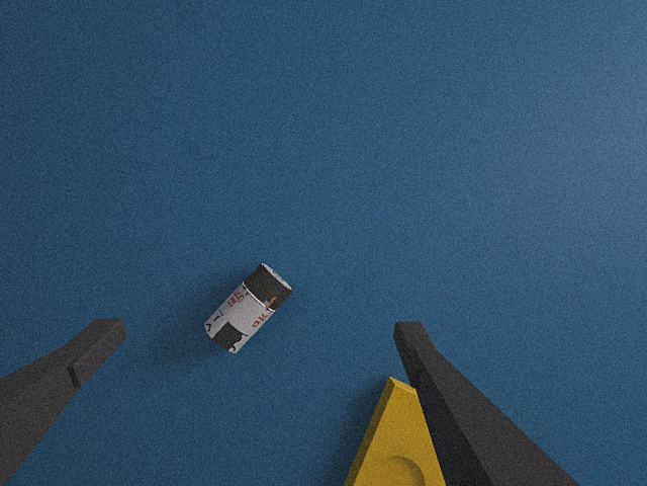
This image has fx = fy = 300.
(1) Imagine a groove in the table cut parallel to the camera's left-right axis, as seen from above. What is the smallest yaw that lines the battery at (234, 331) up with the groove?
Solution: ~48 deg
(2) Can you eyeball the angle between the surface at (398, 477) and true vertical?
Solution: ~90 deg
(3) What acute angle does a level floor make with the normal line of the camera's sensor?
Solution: ~85 deg
